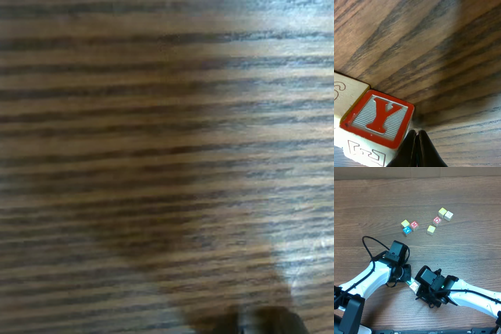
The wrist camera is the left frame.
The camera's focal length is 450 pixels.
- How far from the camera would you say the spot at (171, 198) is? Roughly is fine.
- 8 centimeters
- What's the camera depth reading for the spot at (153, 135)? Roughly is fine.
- 8 centimeters
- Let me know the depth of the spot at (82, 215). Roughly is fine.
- 9 centimeters
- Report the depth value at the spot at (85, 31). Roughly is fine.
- 8 centimeters
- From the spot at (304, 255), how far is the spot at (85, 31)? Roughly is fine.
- 6 centimeters
